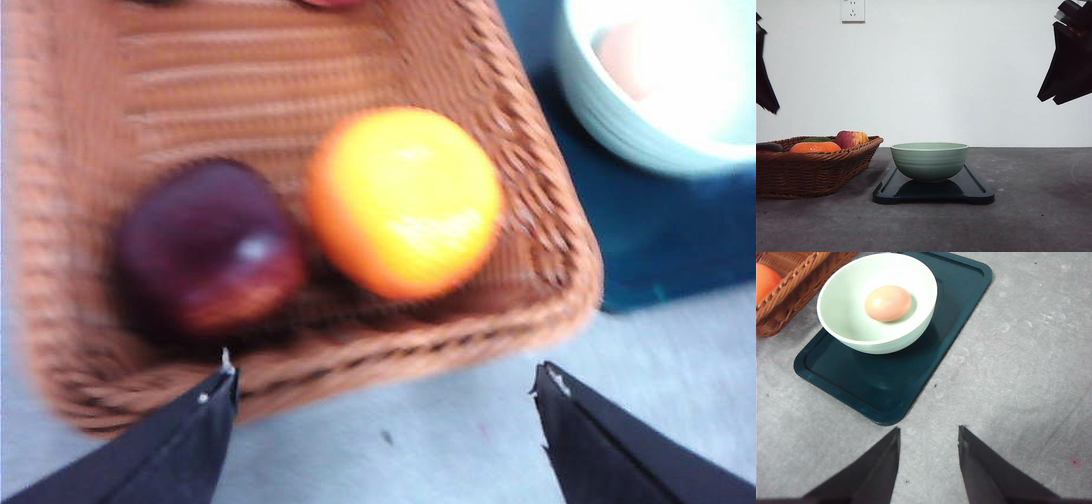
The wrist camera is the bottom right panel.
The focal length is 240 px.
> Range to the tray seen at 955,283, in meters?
roughly 0.339 m
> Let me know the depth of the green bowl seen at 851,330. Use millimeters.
roughly 291 mm
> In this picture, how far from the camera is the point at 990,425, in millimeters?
roughly 253 mm
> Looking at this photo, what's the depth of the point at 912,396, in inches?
roughly 10.5 in
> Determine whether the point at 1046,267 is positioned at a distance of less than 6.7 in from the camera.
no
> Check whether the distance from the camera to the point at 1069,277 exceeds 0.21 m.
yes
